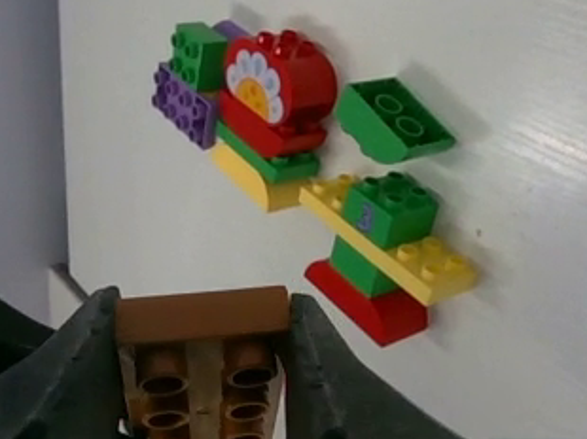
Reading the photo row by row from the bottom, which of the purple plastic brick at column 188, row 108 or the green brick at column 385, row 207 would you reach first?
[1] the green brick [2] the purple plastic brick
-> 1
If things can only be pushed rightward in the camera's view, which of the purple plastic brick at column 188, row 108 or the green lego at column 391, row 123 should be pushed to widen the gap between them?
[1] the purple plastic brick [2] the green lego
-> 2
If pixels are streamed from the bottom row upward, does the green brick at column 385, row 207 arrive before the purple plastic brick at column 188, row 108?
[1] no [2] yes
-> 2
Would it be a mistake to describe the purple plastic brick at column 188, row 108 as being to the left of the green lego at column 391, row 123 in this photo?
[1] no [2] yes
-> 1
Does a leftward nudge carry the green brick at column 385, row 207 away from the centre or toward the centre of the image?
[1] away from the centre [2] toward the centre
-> 2
